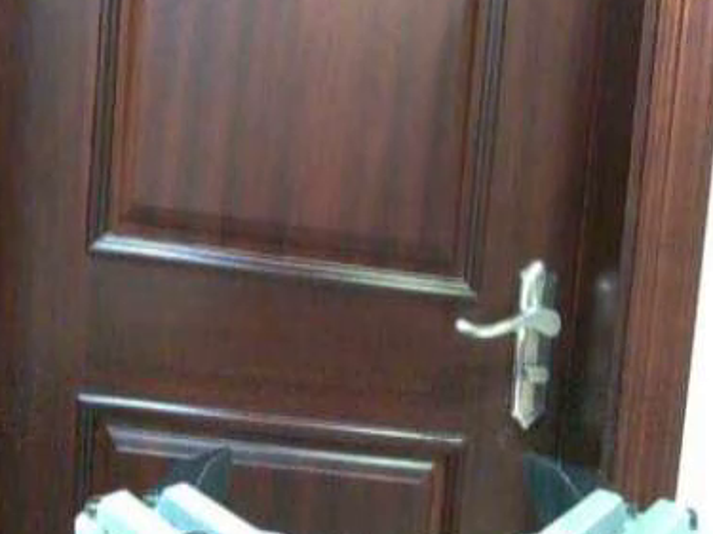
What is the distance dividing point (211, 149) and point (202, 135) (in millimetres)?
17

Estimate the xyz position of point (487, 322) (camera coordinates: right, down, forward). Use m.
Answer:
(0.165, 0.051, 0.781)

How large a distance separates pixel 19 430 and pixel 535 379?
0.637m

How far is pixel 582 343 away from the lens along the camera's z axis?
74.8 cm

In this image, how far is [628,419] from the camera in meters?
0.669

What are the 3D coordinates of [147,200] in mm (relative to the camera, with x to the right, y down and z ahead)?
(-255, -62, 761)

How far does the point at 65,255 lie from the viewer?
75.9 cm

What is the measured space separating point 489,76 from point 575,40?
0.110 m

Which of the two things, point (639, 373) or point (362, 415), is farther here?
point (362, 415)

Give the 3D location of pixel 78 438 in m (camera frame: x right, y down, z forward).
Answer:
(-0.344, 0.159, 0.770)

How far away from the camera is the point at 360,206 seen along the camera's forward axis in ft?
2.529

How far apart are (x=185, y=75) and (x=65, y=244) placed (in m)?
0.213

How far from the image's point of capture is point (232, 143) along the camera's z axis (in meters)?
0.762

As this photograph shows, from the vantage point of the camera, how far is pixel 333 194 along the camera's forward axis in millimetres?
769

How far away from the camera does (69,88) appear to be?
750 millimetres

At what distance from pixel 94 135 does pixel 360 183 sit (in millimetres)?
327

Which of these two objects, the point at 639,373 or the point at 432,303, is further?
the point at 432,303

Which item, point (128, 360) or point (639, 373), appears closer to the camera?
point (639, 373)

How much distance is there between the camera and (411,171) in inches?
30.36

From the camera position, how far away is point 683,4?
25.74 inches

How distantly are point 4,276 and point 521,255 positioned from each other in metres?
0.635
